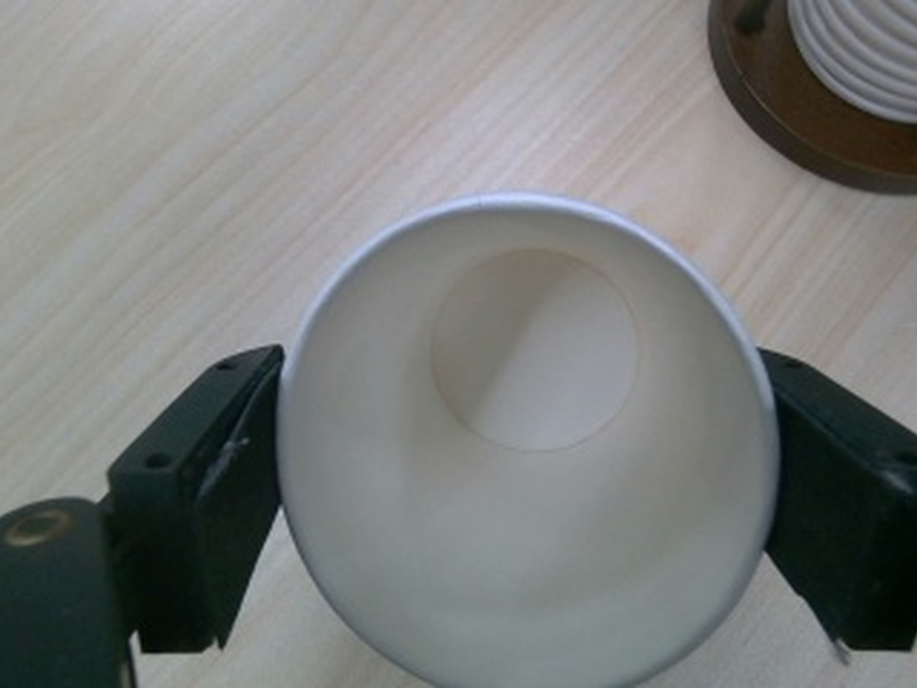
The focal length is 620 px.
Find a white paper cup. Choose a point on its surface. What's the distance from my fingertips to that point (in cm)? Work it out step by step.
Where the fingertips would meet: pixel (494, 385), depth ≈ 11.4 cm
White paper cup: pixel (528, 442), depth ≈ 12.5 cm
Forward = object depth - fingertip depth = 12.5 - 11.4 = 1.1 cm
Right of the fingertips ≈ 0.8 cm
Down from the fingertips ≈ 1.2 cm
Total distance = sqrt(forward^2 + right^2 + down^2) = sqrt(1.1^2 + 0.8^2 + 1.2^2) = 1.8 cm
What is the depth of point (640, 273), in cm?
9.1
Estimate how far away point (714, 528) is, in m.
0.086
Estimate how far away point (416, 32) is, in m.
0.197
